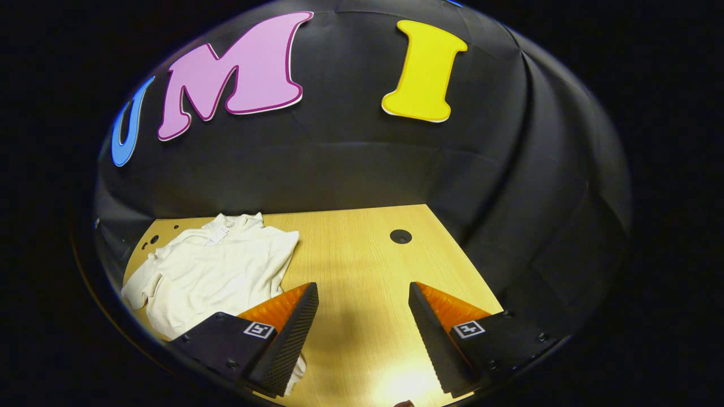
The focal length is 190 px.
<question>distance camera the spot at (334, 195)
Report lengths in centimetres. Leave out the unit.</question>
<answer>47</answer>
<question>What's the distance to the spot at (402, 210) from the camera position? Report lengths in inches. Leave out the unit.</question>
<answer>21</answer>
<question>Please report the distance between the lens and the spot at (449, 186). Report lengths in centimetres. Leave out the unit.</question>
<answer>51</answer>
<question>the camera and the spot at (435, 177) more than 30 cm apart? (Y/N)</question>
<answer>Y</answer>
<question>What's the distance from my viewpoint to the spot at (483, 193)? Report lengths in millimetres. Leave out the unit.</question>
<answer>497</answer>
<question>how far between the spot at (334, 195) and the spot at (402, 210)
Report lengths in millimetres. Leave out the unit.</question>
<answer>209</answer>
